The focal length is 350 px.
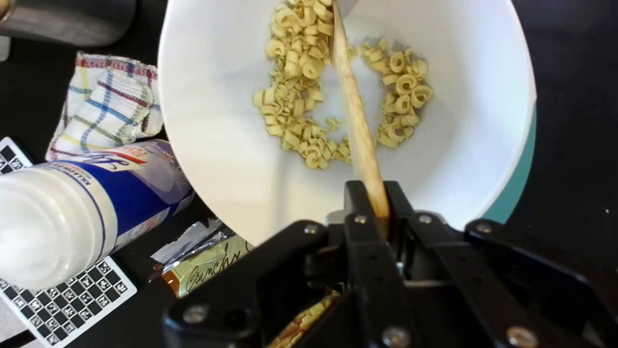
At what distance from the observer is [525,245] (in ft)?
0.358

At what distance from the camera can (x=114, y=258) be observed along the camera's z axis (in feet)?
1.784

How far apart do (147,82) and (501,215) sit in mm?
439

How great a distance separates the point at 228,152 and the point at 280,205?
75 mm

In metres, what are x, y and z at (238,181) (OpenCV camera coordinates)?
(-0.069, 0.006, 0.338)

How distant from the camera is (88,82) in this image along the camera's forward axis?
46.8cm

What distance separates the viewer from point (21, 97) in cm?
51.5

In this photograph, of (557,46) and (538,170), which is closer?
(557,46)

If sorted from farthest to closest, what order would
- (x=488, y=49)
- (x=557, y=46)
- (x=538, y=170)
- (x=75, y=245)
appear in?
(x=538, y=170), (x=557, y=46), (x=75, y=245), (x=488, y=49)

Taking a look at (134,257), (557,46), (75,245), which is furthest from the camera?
(134,257)

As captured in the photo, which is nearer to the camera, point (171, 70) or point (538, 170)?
point (171, 70)

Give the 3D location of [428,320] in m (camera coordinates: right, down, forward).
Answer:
(0.028, 0.036, 0.087)

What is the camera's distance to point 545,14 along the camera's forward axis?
1.221 feet

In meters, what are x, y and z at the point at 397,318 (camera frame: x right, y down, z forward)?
(0.019, 0.032, 0.078)

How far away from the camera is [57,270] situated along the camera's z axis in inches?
11.71

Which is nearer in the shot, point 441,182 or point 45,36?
point 441,182

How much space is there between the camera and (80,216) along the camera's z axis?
0.978ft

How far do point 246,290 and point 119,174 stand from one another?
0.318 m

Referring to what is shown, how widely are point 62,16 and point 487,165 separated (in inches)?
17.02

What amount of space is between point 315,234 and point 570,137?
15.77 inches

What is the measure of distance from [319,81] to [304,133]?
0.057 m

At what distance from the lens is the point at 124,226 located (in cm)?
34.5

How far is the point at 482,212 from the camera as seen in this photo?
274mm
